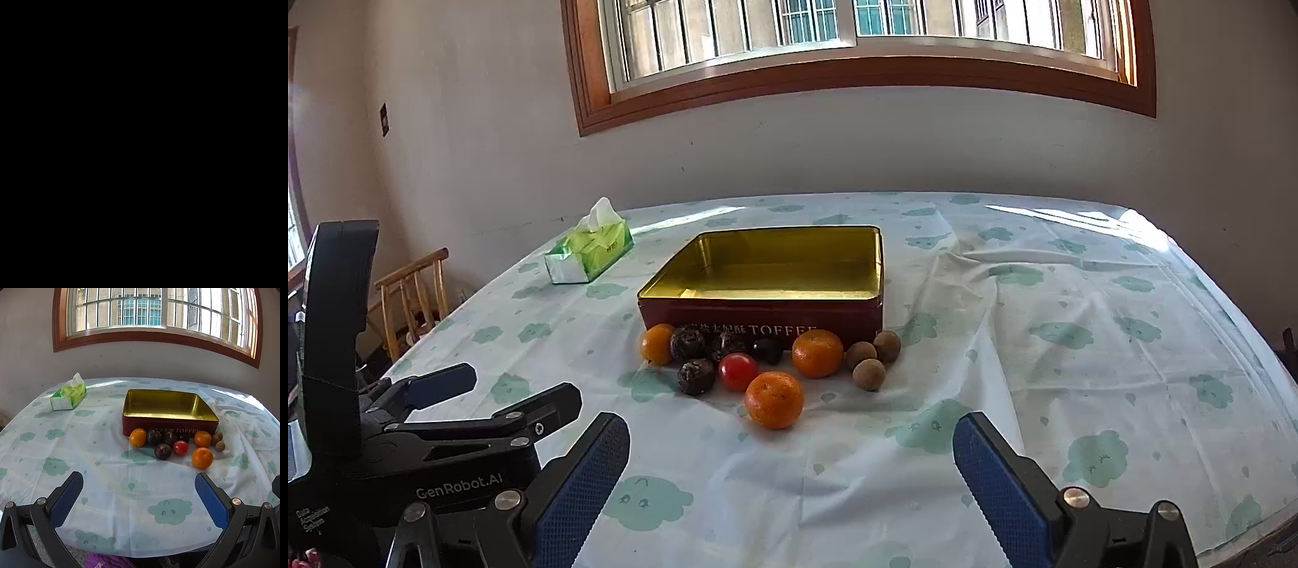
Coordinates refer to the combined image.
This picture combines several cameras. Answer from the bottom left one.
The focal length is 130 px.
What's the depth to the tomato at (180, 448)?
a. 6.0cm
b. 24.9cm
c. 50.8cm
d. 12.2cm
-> b. 24.9cm
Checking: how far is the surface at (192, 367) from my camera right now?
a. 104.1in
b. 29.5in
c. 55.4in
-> b. 29.5in
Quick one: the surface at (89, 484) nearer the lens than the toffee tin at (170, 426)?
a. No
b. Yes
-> b. Yes
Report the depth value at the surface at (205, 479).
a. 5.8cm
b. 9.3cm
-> b. 9.3cm
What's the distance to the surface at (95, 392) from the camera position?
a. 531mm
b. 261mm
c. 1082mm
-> a. 531mm
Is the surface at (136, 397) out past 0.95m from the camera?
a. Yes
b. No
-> b. No
